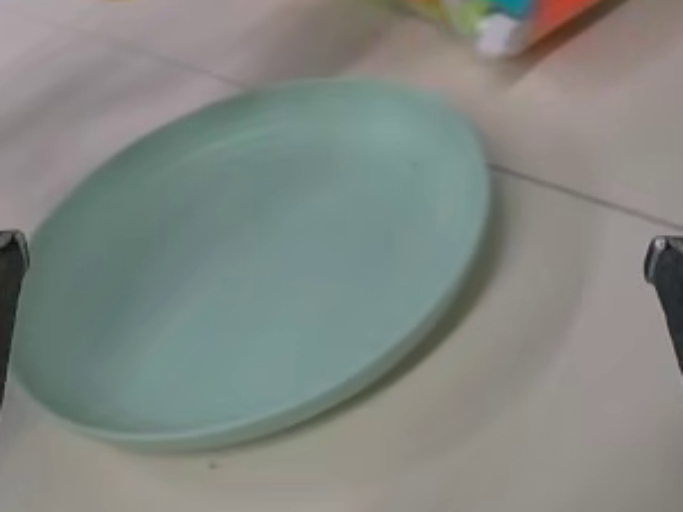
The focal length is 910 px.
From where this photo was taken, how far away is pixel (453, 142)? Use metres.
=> 0.347 metres.
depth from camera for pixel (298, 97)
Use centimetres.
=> 39.7 centimetres.
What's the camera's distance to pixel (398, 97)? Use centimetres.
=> 37.5 centimetres.
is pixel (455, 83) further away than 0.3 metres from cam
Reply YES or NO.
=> YES.
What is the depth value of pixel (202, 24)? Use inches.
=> 20.7 inches.
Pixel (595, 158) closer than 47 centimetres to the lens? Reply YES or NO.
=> YES.
